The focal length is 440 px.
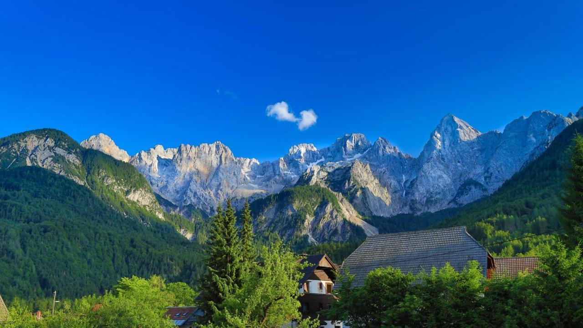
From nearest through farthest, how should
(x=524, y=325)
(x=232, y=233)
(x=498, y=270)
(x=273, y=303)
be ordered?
(x=524, y=325)
(x=273, y=303)
(x=232, y=233)
(x=498, y=270)

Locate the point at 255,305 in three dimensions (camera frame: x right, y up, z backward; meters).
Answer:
(-2.71, -10.59, -32.75)

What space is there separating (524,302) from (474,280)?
3938 mm

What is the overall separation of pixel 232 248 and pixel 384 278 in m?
16.8

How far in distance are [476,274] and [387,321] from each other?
24.8ft

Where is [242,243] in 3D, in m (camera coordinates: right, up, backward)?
(-5.75, -9.27, -51.34)

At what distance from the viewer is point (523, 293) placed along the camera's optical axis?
91.5 ft

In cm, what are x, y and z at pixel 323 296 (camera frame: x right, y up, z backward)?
(435, -1823, -6006)

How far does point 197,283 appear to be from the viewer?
4747 centimetres

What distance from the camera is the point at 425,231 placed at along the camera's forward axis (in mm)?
55125

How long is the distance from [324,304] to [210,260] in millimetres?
20618

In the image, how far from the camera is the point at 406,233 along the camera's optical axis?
57750 mm

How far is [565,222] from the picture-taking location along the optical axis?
115 feet

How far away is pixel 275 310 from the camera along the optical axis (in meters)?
33.8

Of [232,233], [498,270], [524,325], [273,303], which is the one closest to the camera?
[524,325]

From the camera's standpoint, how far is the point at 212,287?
45344mm

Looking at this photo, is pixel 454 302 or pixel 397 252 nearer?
pixel 454 302

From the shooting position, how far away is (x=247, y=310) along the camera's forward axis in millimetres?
32469

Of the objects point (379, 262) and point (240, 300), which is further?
point (379, 262)

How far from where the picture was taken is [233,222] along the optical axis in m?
49.5

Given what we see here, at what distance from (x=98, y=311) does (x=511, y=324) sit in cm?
3188

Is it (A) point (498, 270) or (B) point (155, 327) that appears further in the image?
(A) point (498, 270)

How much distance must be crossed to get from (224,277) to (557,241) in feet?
101
